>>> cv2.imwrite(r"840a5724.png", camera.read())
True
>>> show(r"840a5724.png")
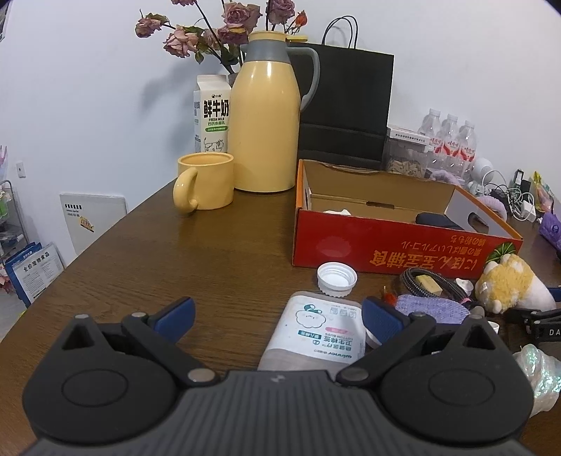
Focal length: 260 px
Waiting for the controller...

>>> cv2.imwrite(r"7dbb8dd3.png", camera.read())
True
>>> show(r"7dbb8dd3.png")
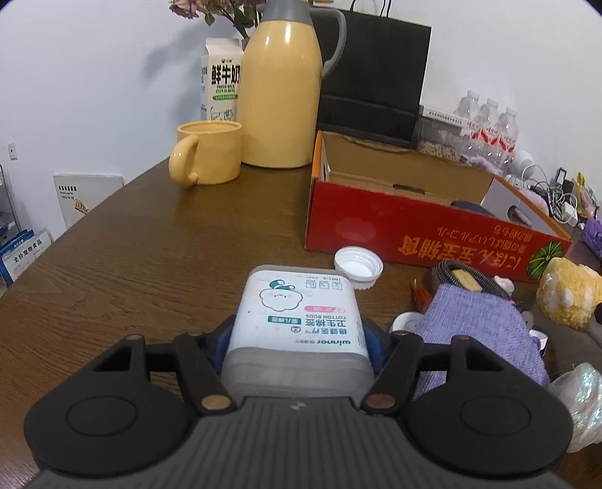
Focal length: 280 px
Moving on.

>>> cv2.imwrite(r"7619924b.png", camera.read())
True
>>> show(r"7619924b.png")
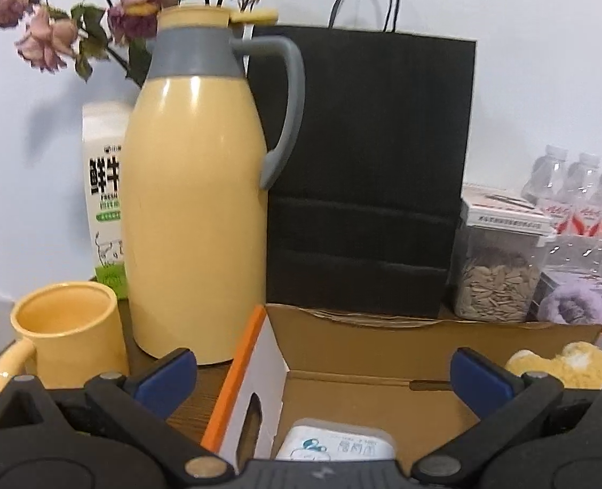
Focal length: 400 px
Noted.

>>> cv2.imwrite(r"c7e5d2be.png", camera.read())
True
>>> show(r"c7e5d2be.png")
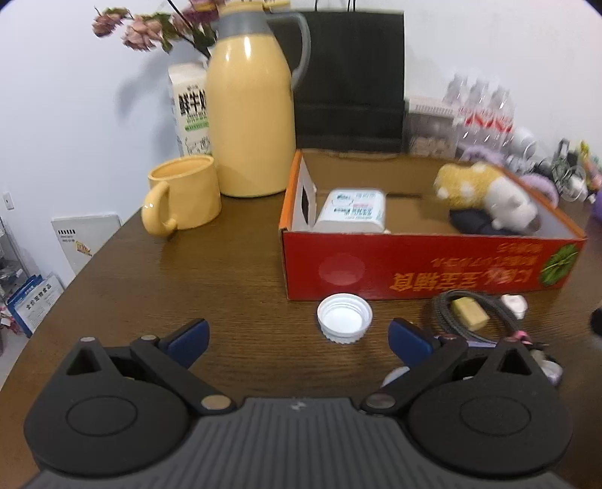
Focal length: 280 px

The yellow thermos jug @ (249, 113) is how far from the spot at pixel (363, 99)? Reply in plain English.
About 0.230 m, straight-line.
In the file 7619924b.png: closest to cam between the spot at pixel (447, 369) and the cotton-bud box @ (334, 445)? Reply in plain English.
It's the cotton-bud box @ (334, 445).
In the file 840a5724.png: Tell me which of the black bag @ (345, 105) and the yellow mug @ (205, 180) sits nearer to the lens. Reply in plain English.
I'd say the yellow mug.
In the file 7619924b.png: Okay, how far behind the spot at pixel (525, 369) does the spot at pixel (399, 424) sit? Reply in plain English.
Close to 0.052 m.
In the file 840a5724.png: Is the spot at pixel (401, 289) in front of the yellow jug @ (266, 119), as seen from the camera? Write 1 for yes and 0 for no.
1
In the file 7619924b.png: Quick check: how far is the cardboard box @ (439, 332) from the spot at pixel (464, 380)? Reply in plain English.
About 0.198 m, straight-line.
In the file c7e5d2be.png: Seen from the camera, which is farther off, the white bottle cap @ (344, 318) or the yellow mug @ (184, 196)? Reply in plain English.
The yellow mug lies farther out.
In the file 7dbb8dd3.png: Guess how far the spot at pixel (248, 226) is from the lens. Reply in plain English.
Close to 0.286 m.
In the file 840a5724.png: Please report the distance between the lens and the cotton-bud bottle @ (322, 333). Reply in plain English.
It's 0.154 m away.
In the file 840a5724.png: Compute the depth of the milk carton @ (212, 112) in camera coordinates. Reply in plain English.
Roughly 0.502 m.
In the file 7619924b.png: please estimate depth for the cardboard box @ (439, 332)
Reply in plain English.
Looks like 0.306 m.
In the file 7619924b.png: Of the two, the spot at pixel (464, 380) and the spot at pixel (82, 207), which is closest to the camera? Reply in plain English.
The spot at pixel (464, 380) sits closer.
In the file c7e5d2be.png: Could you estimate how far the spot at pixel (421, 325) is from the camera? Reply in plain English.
Approximately 0.205 m.
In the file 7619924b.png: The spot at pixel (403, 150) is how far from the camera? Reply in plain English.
Approximately 0.408 m.
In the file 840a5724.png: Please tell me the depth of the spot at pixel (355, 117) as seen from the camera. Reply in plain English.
The camera is 0.530 m from the spot at pixel (355, 117).
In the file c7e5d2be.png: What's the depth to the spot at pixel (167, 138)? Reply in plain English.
Close to 0.624 m.
